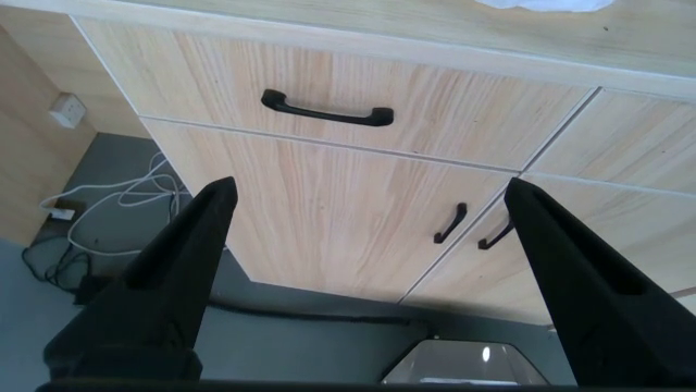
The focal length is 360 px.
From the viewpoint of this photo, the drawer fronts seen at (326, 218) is 59 centimetres away.
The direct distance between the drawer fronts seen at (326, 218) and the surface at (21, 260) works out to 101 centimetres.
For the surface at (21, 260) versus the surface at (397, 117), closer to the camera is the surface at (397, 117).
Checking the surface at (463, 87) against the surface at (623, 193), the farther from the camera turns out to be the surface at (623, 193).
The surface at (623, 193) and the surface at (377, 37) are 36 centimetres apart.
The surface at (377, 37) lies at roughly 28 centimetres from the camera.
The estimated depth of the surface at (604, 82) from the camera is 29 centimetres.
